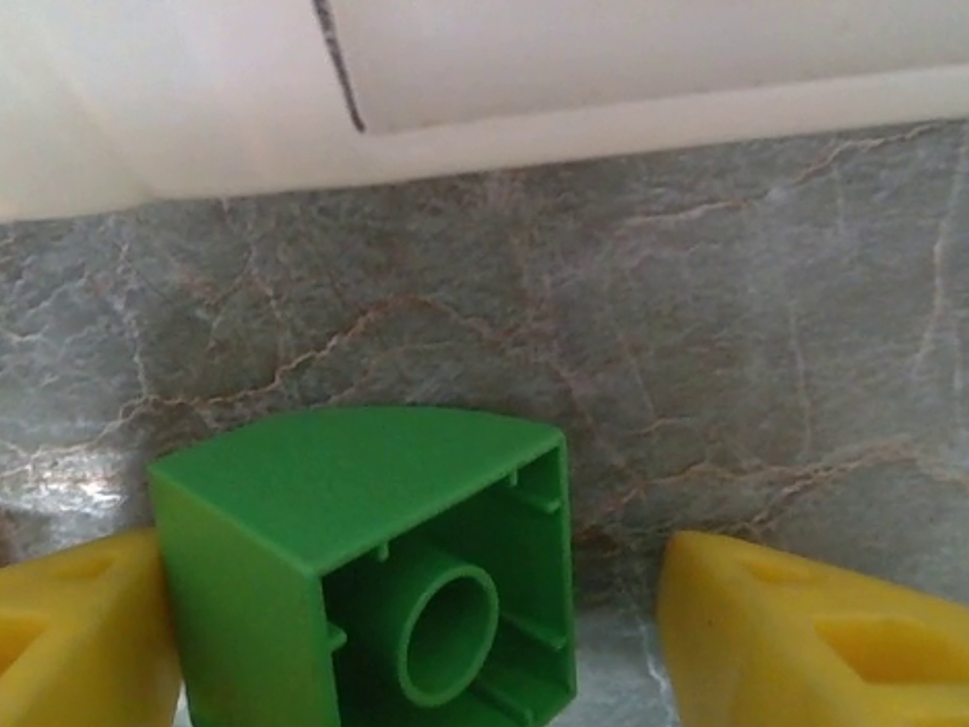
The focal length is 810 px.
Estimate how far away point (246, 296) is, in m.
0.089
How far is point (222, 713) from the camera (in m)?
0.082
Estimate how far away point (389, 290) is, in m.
0.088
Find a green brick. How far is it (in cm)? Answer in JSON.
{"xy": [341, 509], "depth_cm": 7.2}
